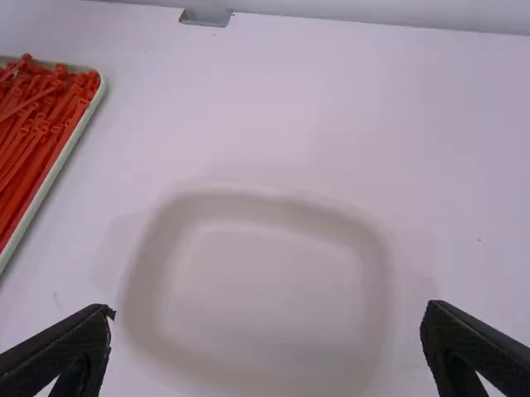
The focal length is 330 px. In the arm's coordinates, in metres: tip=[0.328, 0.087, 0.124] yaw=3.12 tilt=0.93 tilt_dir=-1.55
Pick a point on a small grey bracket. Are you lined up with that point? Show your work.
Small grey bracket: pixel (204, 16)
Going straight down, the gripper lands at: (282, 349)
Error right in the image ≈ -0.094 m
Error up in the image ≈ 0.406 m
Image right, in the arm's axes = (cos(yaw), sin(yaw)) = (cos(3.12), sin(3.12)) = (-1.000, 0.022)
Image up, in the arm's axes = (-sin(yaw), cos(yaw)) = (-0.022, -1.000)
Move = error right × image right + error up × image up = -0.094 × (-1.000, 0.022) + 0.406 × (-0.022, -1.000) = (0.085, -0.408) m
New position = tip + move = (0.328, 0.087) + (0.085, -0.408) = (0.413, -0.321) m
Length of the move = √(0.085² + (-0.408)²) = 0.417 m
Lined up (within 0.02 m)? 0.417 ≥ 0.02, so no
